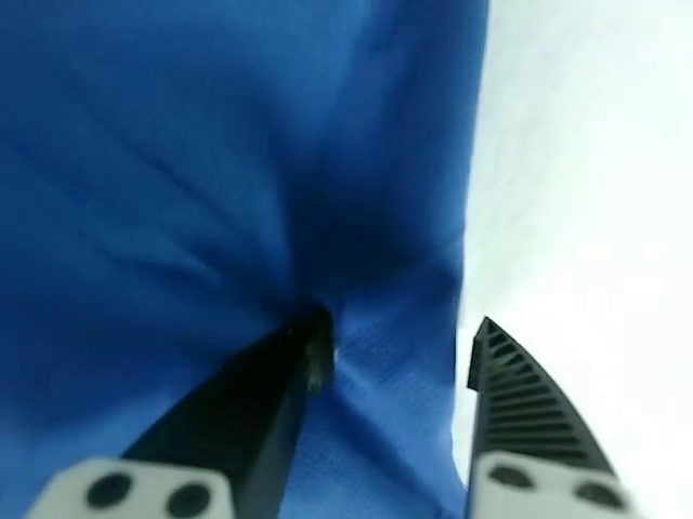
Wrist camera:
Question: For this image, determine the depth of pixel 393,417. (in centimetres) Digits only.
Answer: 13

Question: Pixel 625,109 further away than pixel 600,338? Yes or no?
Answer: no

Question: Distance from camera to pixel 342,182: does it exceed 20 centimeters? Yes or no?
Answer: no

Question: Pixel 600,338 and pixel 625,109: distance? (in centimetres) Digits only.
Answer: 6

